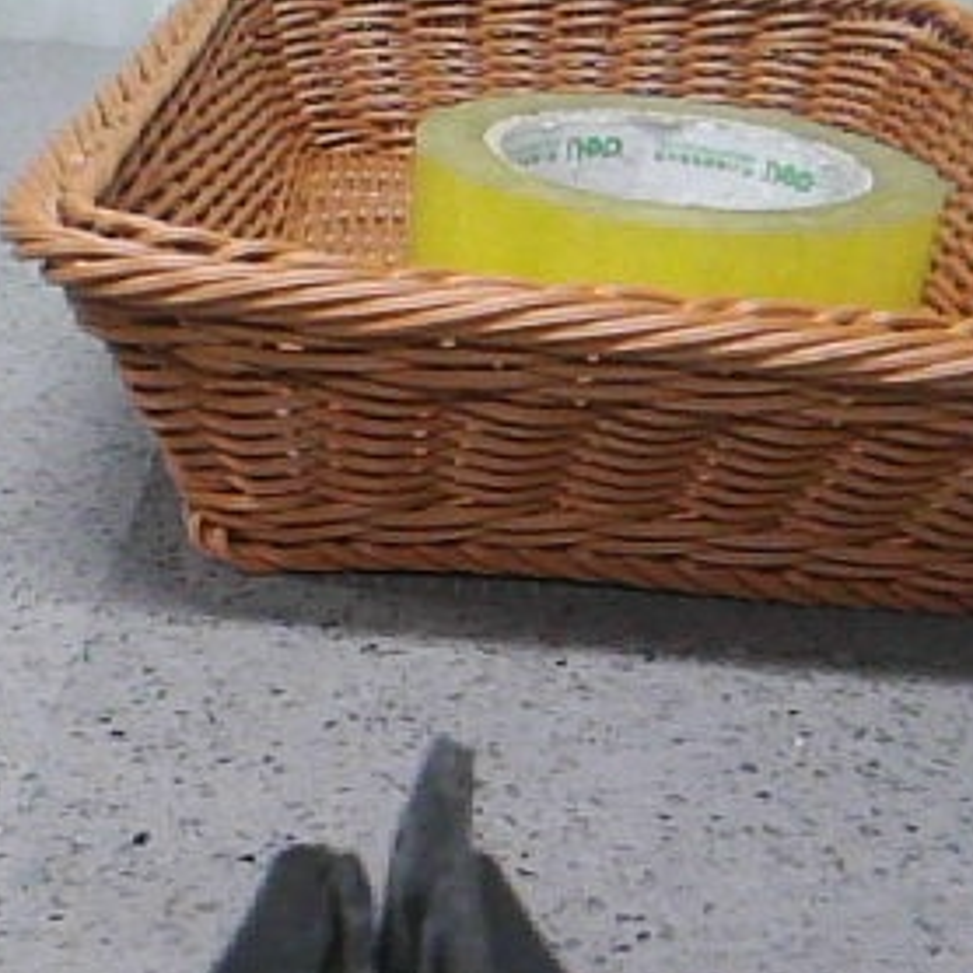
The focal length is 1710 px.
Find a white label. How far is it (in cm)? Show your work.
Position in the image: (596, 152)
Opposite edges: (487, 140), (873, 179)
Span in the image = √((873 - 487)² + (179 - 140)²) = 388 px
Real span ≈ 8.4 cm
Depth = focal length × real span / span in the image = 1710 × 8.4 / 388 = 37.0 cm
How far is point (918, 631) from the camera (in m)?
0.320
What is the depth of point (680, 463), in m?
0.290
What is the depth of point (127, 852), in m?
0.244
